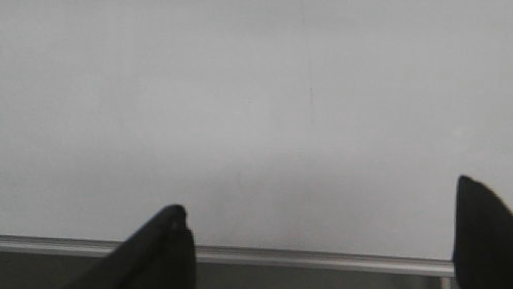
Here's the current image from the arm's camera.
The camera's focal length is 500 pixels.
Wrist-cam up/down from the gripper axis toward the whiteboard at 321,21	up
